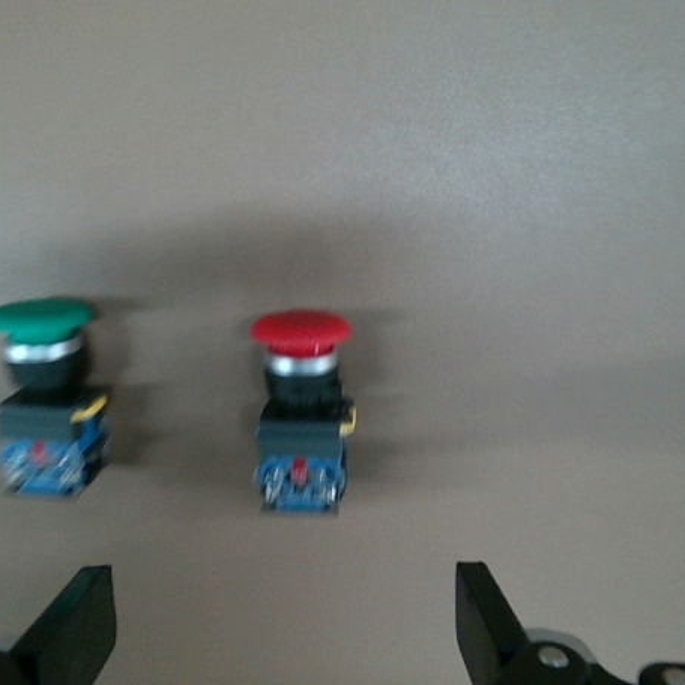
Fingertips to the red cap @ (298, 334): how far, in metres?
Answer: I estimate 0.094 metres.
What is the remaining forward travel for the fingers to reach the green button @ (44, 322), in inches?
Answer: 2.9 inches from the fingertips.
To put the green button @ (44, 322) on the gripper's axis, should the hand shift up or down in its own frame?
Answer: The gripper should go up.
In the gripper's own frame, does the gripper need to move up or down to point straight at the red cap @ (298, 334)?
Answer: The gripper should go up.
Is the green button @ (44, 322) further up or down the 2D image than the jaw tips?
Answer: The green button @ (44, 322) is further up in the 2D image.
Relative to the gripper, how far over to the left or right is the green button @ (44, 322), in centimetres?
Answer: Roughly 9.8 centimetres to the left.
